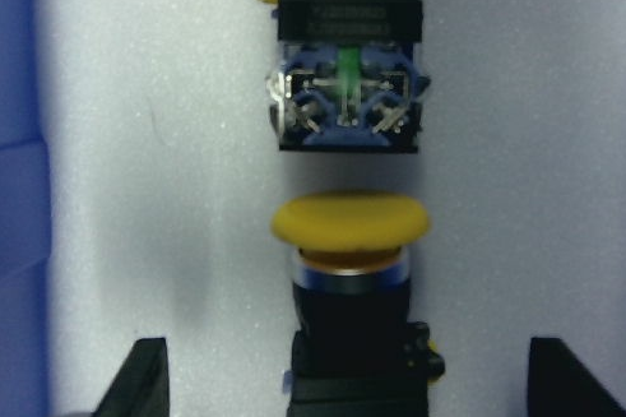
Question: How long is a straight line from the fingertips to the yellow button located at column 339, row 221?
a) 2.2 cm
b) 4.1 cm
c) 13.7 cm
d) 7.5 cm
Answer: b

